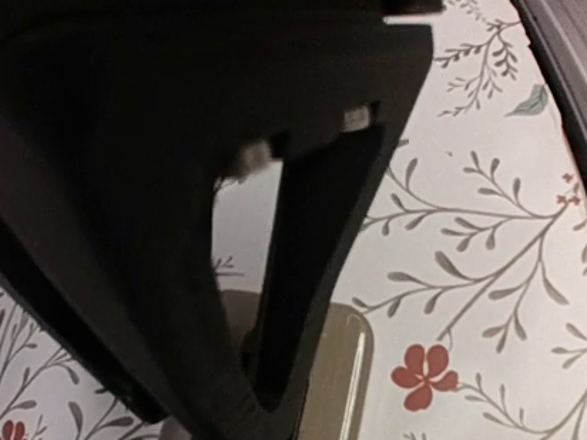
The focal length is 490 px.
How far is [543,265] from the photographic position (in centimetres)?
13.7

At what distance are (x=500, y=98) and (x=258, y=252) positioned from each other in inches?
4.50

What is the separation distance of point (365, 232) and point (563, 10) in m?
0.175

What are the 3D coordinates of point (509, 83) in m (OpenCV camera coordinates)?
(0.090, -0.058, 0.185)

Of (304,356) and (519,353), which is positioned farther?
(519,353)

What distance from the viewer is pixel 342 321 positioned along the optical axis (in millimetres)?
118

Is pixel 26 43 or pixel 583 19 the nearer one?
pixel 26 43

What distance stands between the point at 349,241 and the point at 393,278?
6.9 cm

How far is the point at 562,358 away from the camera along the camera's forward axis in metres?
0.119

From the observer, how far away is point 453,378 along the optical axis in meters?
0.123

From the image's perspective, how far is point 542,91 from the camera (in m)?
0.180

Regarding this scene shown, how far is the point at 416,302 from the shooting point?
0.138 m

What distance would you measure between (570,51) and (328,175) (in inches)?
7.21

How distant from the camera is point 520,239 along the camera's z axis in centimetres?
14.3

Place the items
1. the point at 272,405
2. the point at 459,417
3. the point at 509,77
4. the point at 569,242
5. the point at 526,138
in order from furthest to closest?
1. the point at 509,77
2. the point at 526,138
3. the point at 569,242
4. the point at 459,417
5. the point at 272,405

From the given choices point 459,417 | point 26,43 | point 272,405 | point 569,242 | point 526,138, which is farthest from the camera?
point 526,138

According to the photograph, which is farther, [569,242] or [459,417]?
[569,242]

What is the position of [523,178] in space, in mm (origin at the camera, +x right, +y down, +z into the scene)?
(80, -15, 157)

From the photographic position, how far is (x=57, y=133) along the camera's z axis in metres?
0.031

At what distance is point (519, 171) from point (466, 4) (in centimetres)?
11.4

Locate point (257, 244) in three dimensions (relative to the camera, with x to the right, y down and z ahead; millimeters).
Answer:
(-12, 8, 159)

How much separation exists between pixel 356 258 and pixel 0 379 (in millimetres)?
130

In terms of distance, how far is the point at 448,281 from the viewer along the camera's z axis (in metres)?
0.140
